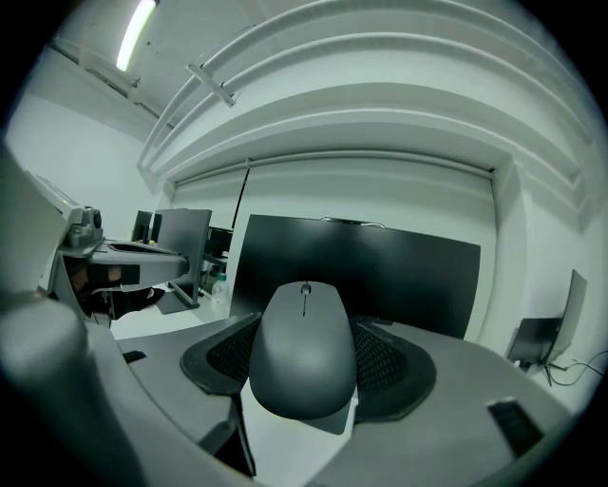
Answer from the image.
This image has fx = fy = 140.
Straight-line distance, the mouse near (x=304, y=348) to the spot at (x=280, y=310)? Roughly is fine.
It comes to 3 cm.
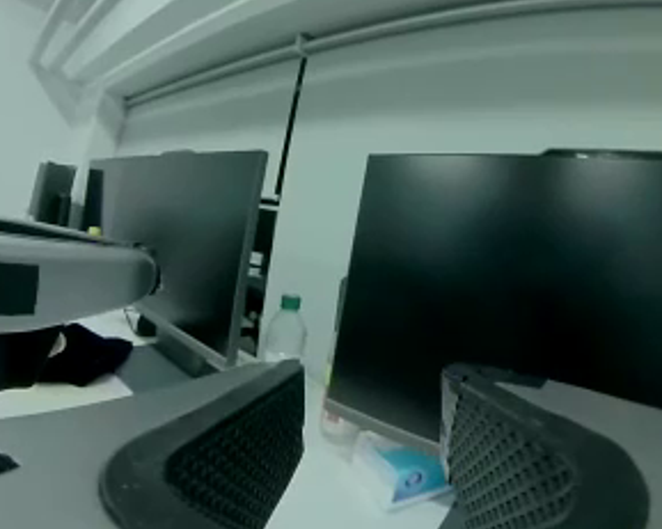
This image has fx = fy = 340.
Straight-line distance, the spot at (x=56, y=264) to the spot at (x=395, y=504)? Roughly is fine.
It comes to 43 cm.
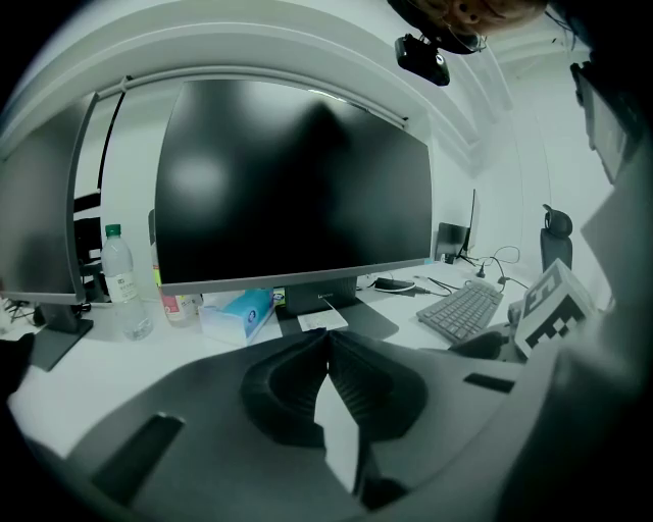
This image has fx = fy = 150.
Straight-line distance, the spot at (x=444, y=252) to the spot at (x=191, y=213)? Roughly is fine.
It comes to 117 cm.
